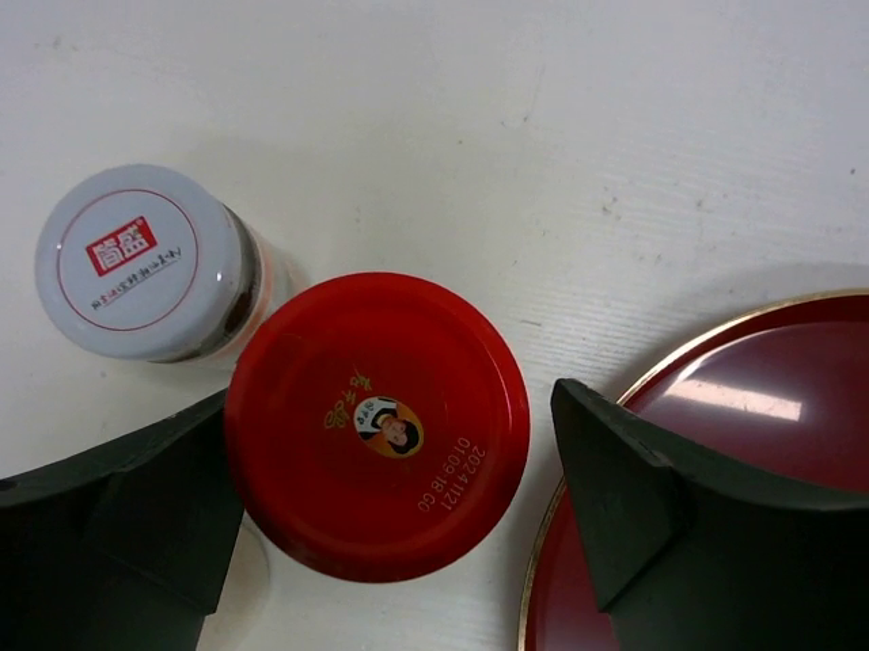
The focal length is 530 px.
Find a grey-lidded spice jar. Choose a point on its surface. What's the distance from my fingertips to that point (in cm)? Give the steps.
Where the fingertips would meet: pixel (407, 392), depth ≈ 14.9 cm
Grey-lidded spice jar: pixel (136, 261), depth ≈ 15.9 cm
Ahead = object depth − fingertip depth = 15.9 − 14.9 = 1.0 cm
Right of the fingertips ≈ -8.3 cm
Down from the fingertips ≈ -3.8 cm
Total distance = √(ahead² + right² + down²) = √(1.0² + (-8.3)² + (-3.8)²) = 9.2 cm
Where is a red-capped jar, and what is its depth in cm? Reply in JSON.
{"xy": [378, 427], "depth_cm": 11.2}
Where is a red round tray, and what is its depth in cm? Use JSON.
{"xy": [761, 407], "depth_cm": 23.4}
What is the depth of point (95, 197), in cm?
16.2
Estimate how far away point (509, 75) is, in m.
0.260
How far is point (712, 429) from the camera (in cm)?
23.4
